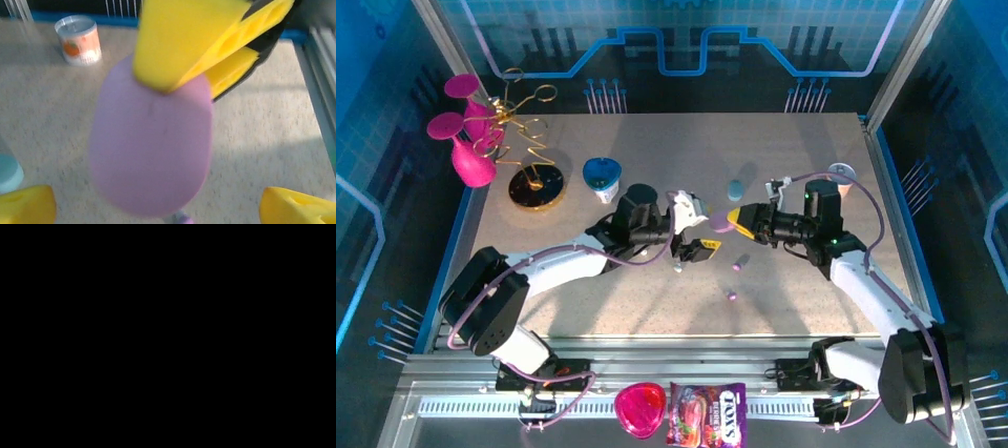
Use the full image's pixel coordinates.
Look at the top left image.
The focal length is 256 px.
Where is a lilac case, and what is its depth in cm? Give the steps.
Pixel: (149, 140)
Opposite edges: (136, 215), (161, 94)
Apparent size = √((161 − 136)² + (215 − 94)²) = 124 px
Actual size ≈ 3.8 cm
Depth = focal length × actual size ÷ apparent size = 256 × 3.8 ÷ 124 = 7.8 cm
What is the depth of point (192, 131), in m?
0.082
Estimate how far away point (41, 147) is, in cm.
34.6
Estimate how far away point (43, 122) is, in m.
0.380
